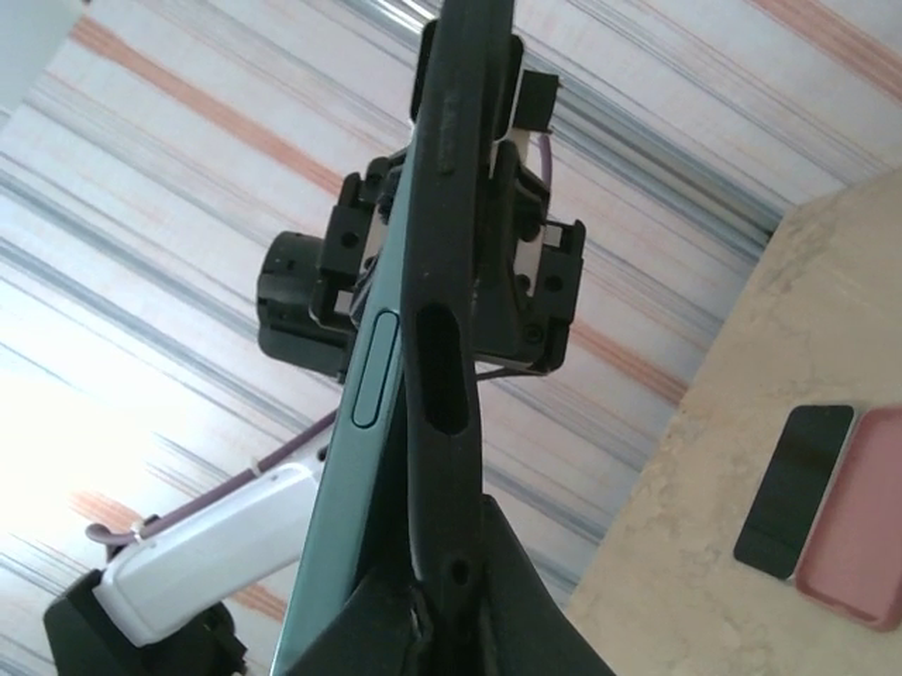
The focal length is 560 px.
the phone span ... 144 mm
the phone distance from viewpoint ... 450 mm
